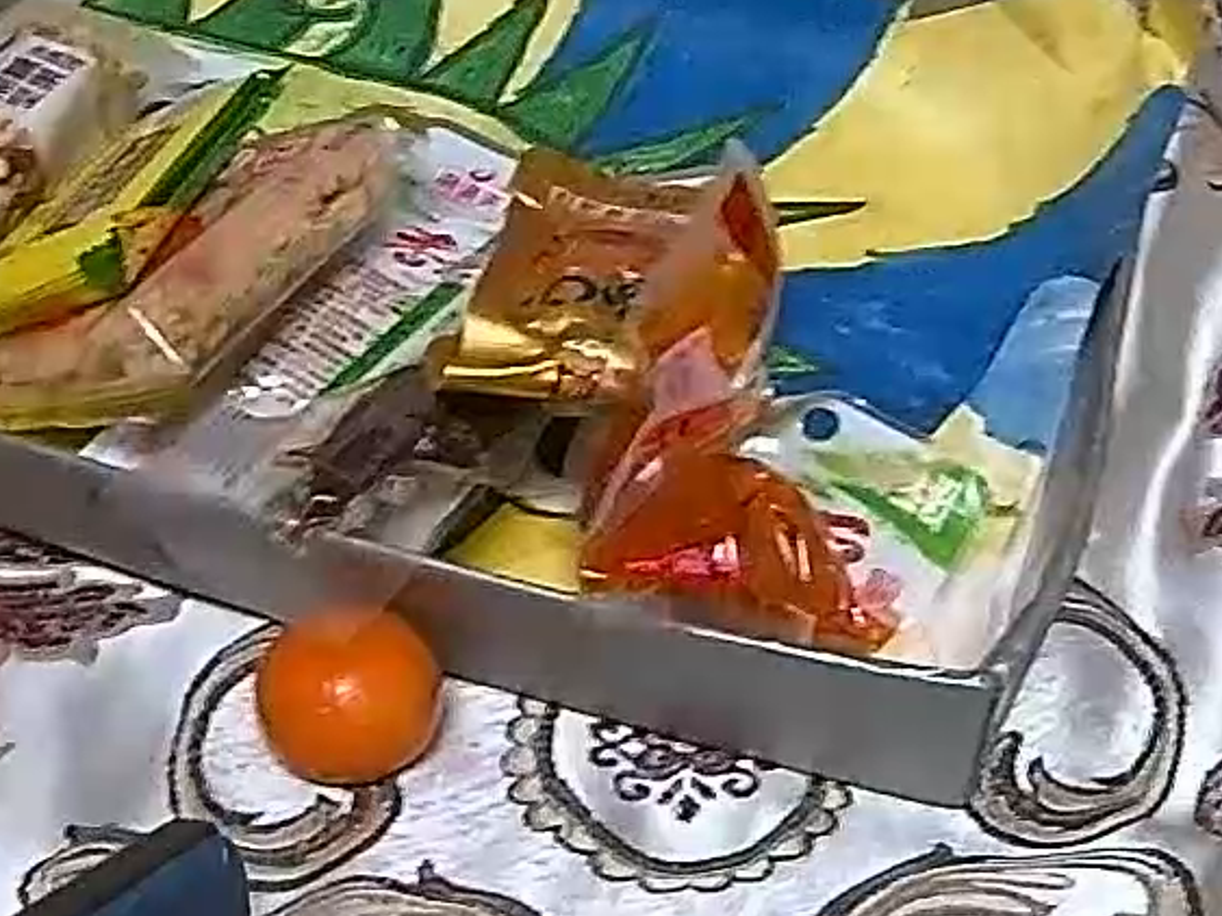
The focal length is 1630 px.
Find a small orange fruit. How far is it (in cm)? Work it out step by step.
Location: (348, 687)
Edges: (348, 611), (348, 784)
Span in the image = 784 - 611 = 173 px
True span ≈ 3.1 cm
Distance from the camera = focal length · true span / span in the image = 1630 · 3.1 / 173 = 29.2 cm
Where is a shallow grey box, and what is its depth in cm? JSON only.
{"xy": [832, 715], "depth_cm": 27.9}
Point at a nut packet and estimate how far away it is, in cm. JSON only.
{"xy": [48, 87], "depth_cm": 38.5}
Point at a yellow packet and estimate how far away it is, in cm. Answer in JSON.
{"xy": [120, 207], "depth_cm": 33.8}
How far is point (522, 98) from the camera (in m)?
0.462
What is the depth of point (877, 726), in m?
0.278
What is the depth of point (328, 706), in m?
0.276
